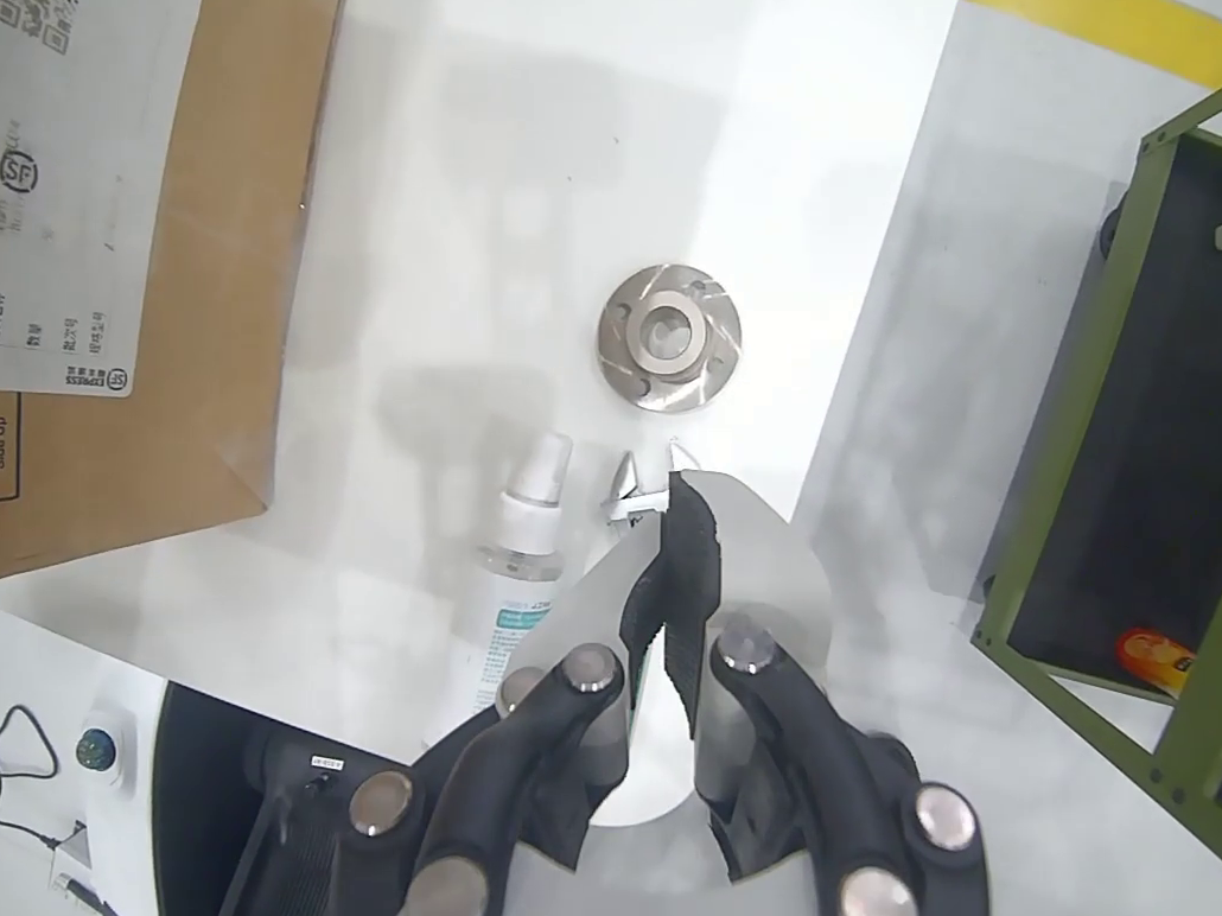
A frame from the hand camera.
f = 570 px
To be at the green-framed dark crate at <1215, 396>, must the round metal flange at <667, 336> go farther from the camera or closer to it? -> farther
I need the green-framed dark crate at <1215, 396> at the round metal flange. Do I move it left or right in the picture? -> left
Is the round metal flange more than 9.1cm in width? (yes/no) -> no
